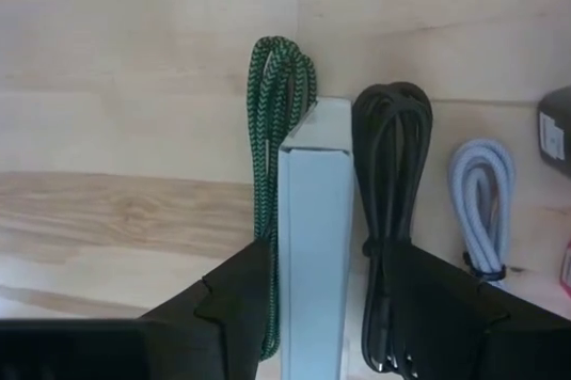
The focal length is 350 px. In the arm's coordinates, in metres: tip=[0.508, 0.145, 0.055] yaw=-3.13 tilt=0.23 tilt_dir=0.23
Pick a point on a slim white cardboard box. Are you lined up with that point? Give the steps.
Slim white cardboard box: pixel (303, 189)
Going straight down, the gripper lands at: (331, 248)
Offset right in the picture ≈ -0.005 m
Offset up in the picture ≈ 0.029 m
Picture right, in the arm's axes = (cos(yaw), sin(yaw)) = (cos(-3.13), sin(-3.13)) = (-1.000, -0.012)
Picture up, in the arm's axes = (-sin(yaw), cos(yaw)) = (0.012, -1.000)
Move = offset right * picture right + offset up * picture up = -0.005 * (-1.000, -0.012) + 0.029 * (0.012, -1.000) = (0.005, -0.029) m
Goal = tip + move = (0.508, 0.145) + (0.005, -0.029) = (0.513, 0.116) m
Length of the move = sqrt(0.005^2 + (-0.029)^2) = 0.029 m
Lined up (within 0.02 m)? 0.029 >= 0.02, so no
